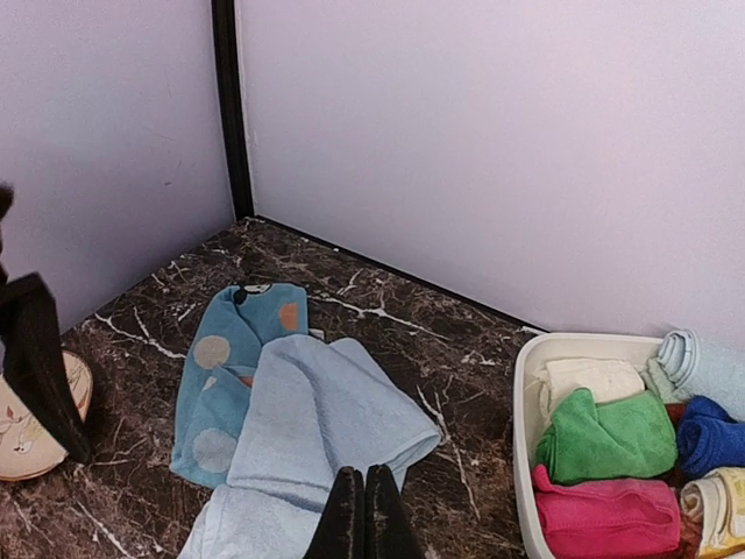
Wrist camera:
1. If a marble started at the cloth at (245, 317) and rolled straight toward the right edge of the photo, would it cross the photo's centre line?
(1) yes
(2) no
1
2. Suppose the photo fades out column by column, beginning on the right. Is the pale blue towel at (700, 367) gone before the middle of the picture?
(1) no
(2) yes
2
